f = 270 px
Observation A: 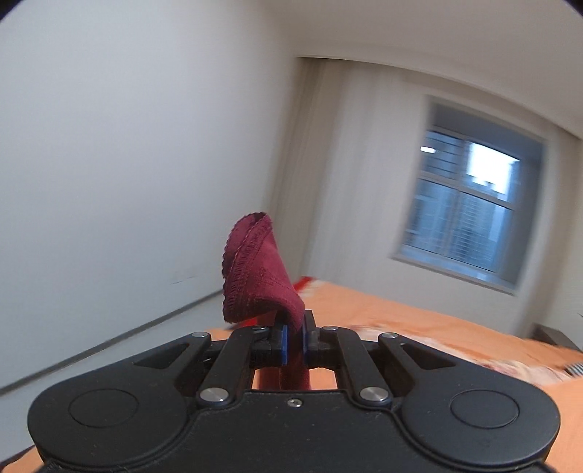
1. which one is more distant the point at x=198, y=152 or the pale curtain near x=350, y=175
the pale curtain near x=350, y=175
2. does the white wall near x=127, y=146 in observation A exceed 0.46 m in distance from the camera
yes
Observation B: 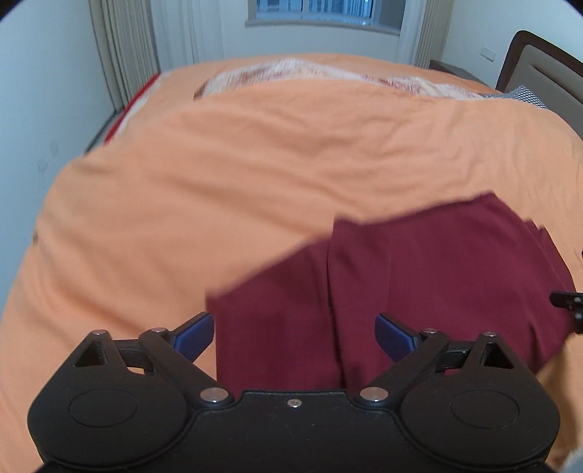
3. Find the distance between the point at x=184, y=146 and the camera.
0.36 m
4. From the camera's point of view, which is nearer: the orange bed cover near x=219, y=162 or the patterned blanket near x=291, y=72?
the orange bed cover
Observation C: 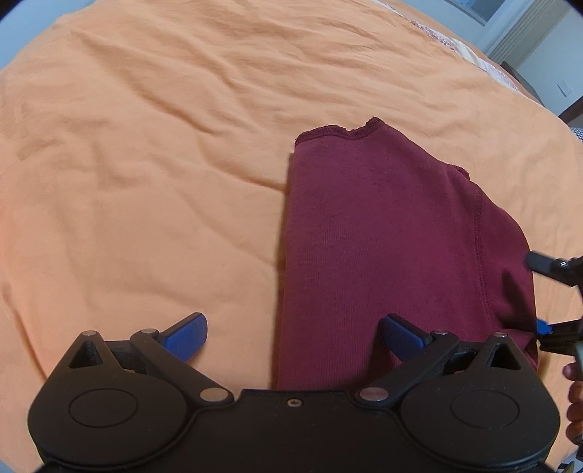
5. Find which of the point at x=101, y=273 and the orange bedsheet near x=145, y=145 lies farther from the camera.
the orange bedsheet near x=145, y=145
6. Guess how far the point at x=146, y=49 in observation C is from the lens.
0.22 m
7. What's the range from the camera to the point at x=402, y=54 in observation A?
1.90 m
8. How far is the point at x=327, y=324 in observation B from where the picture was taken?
0.24 m
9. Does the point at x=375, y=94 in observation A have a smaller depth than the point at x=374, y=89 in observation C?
no
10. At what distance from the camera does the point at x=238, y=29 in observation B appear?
1.69 m
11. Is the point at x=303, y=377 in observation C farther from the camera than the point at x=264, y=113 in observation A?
no
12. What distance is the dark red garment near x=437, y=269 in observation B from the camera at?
0.29 m
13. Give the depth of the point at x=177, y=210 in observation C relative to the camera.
0.19 m
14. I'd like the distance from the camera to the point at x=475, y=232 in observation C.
0.22 m
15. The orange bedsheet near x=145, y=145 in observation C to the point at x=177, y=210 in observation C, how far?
0.08 m
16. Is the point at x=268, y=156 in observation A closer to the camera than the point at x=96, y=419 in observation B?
no
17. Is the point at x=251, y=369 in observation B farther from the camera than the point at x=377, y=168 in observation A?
no
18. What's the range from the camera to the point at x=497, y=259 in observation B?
0.30 m
